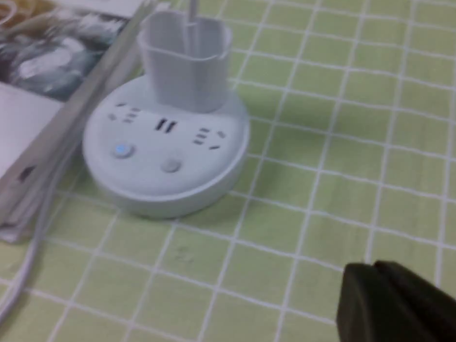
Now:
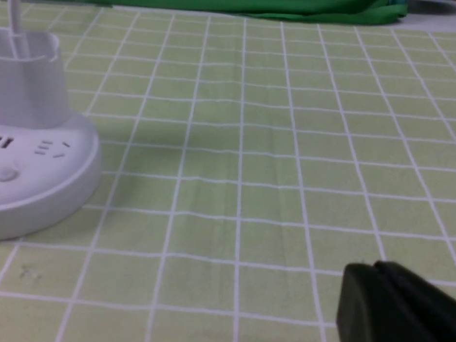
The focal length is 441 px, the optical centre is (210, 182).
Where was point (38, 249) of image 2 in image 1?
[191, 231]
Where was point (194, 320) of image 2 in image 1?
[317, 329]
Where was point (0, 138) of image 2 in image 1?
[165, 120]
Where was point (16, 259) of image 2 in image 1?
[173, 241]
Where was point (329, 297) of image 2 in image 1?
hidden
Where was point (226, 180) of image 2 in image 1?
[367, 180]
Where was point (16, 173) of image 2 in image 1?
[179, 164]
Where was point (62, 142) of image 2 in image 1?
[218, 131]
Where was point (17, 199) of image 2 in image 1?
[177, 191]
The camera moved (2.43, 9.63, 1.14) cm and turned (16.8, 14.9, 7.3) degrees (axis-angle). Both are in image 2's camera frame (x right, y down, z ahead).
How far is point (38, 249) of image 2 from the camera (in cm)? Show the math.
Same point in image 1: (191, 231)
Lens distortion: small
With the camera's turn undone = (191, 231) rotated by (-16.8, -14.9, -7.3) degrees = (81, 387)
Parallax in y = 387 - 249 = 138 px
Pixels from centre = 387 - 182 = 205 px
Depth = (focal length * move down - pixels from centre * move ahead) / parallax = (441 * 9.63 - 205 * 1.14) / 138 = (4246.83 - 233.7) / 138 = 4013.13 / 138 = 29.1 cm
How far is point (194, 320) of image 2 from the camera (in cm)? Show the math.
Same point in image 1: (317, 329)
Lens distortion: small
With the camera's turn undone = (317, 329) rotated by (-16.8, -14.9, -7.3) degrees = (235, 474)
Parallax in y = 474 - 320 = 154 px
Pixels from centre = 474 - 182 = 292 px
Depth = (focal length * move down - pixels from centre * move ahead) / parallax = (441 * 9.63 - 292 * 1.14) / 154 = (4246.83 - 332.88) / 154 = 3913.95 / 154 = 25.4 cm
